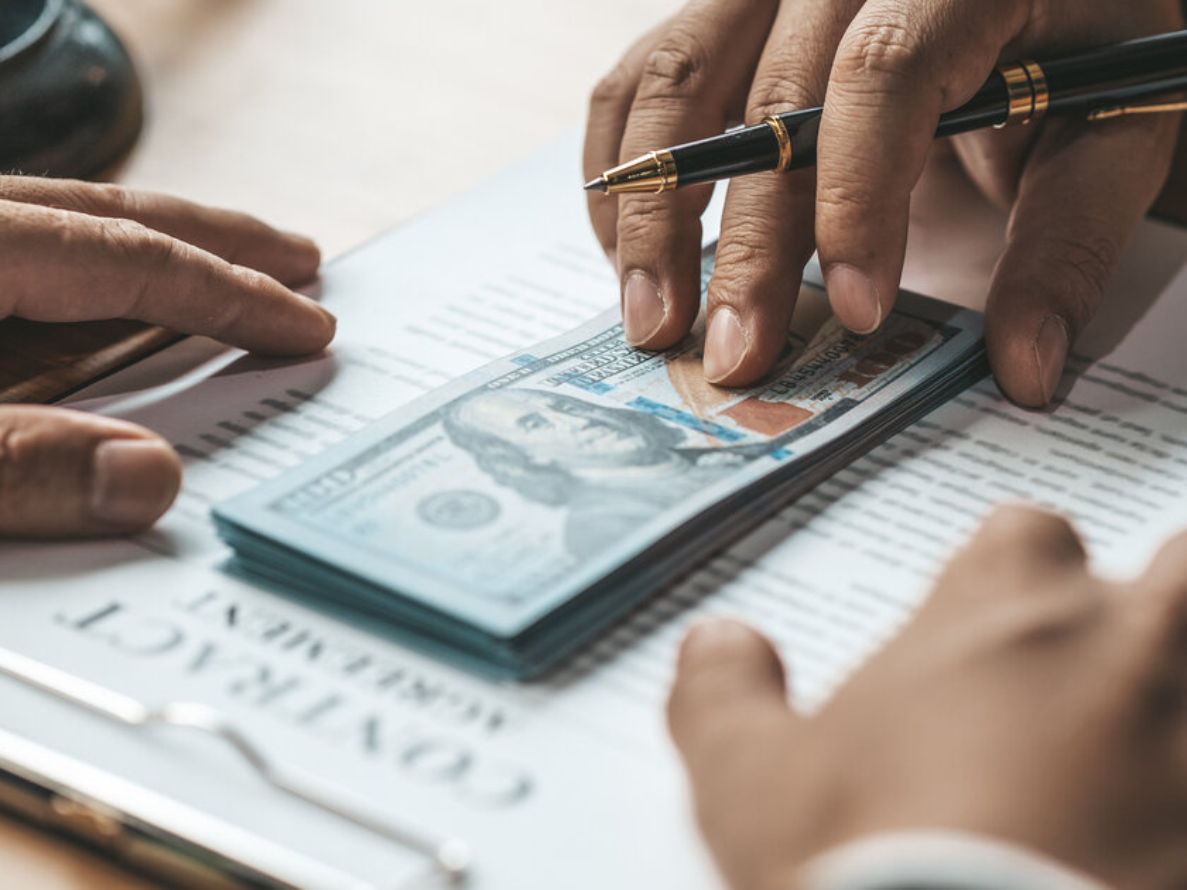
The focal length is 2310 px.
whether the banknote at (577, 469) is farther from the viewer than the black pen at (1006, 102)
no
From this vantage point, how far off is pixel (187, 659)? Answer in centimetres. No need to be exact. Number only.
37
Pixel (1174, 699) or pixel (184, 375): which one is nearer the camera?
pixel (1174, 699)
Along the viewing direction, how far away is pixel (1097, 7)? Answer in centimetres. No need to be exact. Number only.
49
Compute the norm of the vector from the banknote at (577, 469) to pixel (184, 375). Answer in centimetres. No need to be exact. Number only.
9
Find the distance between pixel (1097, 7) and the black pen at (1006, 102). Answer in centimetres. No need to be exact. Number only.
4
